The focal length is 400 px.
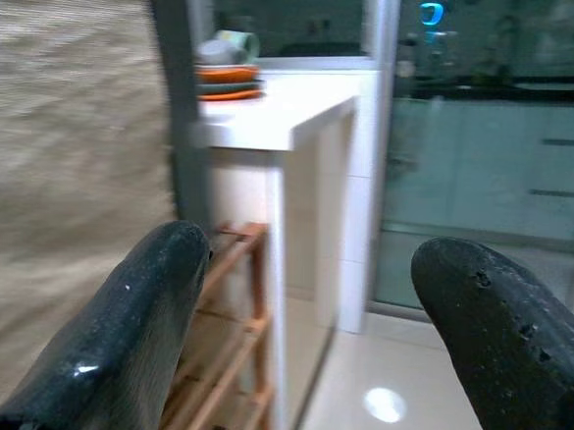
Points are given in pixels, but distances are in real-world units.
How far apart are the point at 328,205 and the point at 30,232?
2.536 feet

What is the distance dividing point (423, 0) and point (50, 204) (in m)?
1.05

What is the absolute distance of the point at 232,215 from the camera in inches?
26.59

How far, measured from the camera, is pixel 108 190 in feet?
1.10

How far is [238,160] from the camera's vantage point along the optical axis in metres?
0.63

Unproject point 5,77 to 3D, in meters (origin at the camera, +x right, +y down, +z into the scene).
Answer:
(-0.175, -0.085, 0.245)

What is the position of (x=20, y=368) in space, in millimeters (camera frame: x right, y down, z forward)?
(-186, 107, 275)

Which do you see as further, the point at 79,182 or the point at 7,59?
the point at 79,182

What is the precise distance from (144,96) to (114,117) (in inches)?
1.73

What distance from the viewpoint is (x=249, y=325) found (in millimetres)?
708

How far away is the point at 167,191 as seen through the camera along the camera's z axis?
419mm

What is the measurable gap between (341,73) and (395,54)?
0.17 meters

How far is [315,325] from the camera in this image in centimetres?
100.6

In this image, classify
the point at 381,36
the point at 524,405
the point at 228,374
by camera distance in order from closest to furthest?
the point at 524,405 < the point at 228,374 < the point at 381,36

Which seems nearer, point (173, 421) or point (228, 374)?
point (173, 421)

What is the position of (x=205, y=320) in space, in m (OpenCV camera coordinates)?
(-0.125, 0.162, 0.609)

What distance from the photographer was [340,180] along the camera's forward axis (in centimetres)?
104.3

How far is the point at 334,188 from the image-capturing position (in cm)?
100.8

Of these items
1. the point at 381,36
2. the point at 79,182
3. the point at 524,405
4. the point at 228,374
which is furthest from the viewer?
the point at 381,36

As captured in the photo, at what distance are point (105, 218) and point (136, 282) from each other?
0.30 metres

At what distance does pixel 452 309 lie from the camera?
0.08 meters

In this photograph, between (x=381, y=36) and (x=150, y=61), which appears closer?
(x=150, y=61)
